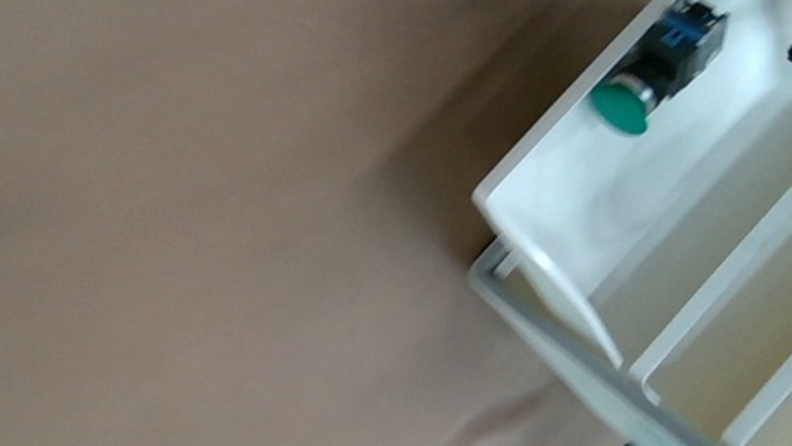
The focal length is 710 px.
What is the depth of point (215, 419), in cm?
49.7
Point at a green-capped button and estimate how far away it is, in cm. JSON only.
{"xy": [655, 76], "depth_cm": 38.3}
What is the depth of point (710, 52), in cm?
39.5
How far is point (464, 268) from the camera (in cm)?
55.8
